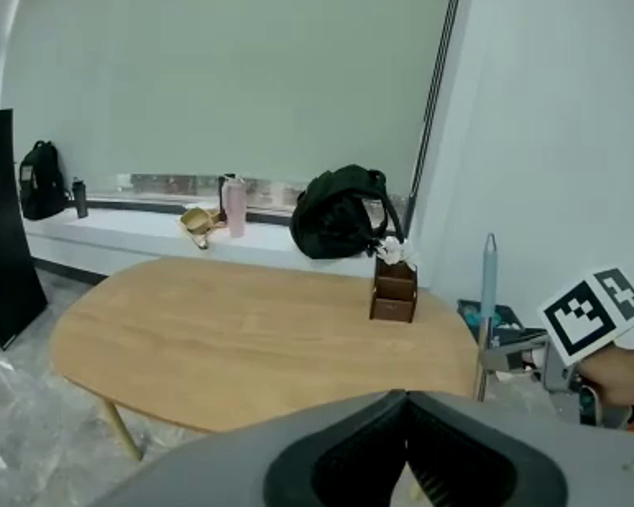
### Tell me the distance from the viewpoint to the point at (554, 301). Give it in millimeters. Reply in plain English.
Seen from the camera, the point at (554, 301) lies at a depth of 150 mm.

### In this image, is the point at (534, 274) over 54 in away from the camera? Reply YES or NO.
NO

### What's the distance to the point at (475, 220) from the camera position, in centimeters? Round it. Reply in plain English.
The point at (475, 220) sits 84 cm from the camera.

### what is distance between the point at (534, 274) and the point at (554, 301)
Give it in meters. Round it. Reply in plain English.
The segment joining the point at (534, 274) and the point at (554, 301) has a length of 1.05 m.

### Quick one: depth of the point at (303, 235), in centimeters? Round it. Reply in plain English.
The point at (303, 235) appears at a camera distance of 96 cm.

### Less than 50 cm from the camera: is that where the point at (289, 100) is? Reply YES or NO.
NO

